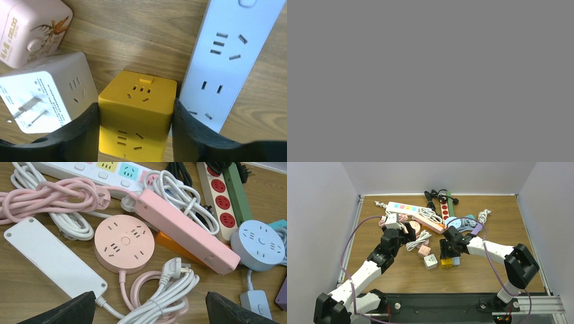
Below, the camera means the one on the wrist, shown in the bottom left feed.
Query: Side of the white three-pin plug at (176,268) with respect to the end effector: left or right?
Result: right
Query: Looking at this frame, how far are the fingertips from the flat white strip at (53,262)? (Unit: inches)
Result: 7.9 in
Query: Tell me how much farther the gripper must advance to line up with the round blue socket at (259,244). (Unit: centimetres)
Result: 19.6 cm
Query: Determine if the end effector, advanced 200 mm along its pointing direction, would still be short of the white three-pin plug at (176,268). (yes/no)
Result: no
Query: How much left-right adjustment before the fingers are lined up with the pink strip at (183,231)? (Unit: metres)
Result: right 0.046 m
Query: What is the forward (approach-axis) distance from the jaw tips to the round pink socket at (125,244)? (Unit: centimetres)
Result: 16.6 cm
